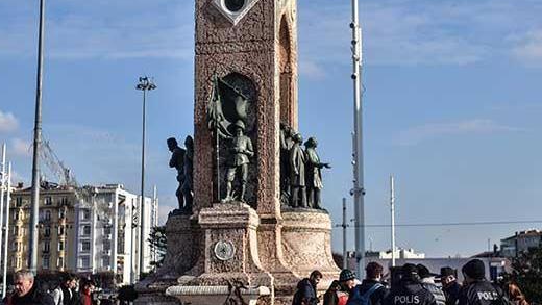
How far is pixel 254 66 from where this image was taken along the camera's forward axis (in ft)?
66.8

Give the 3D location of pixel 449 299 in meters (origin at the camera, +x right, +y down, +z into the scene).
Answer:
(1.62, 1.33, 9.18)

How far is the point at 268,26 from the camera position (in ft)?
66.8

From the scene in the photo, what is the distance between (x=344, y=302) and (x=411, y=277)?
2759mm

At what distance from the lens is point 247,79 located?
2042 centimetres

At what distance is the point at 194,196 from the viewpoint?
20.4 meters

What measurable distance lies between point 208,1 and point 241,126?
270 cm

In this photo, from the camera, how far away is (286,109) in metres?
22.3

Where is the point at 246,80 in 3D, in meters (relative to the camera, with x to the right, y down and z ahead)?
(-0.50, -1.45, 20.45)

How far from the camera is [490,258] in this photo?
5071 cm

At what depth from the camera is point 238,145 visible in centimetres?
1984

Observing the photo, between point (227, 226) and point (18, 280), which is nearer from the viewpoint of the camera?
point (18, 280)

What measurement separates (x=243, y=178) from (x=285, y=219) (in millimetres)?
1217

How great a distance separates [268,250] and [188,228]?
171cm

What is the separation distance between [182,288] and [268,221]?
2501 mm

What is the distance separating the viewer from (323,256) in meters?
20.7

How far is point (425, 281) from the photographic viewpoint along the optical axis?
10.4 m

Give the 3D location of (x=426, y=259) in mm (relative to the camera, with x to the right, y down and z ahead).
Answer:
(6962, 4796, 45161)

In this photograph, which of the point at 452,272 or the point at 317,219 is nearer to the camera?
the point at 452,272

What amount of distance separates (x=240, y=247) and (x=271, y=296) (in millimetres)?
1091

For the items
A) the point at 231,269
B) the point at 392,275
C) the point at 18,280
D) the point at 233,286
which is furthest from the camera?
the point at 231,269

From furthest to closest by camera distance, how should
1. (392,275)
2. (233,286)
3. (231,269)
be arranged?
(231,269), (392,275), (233,286)
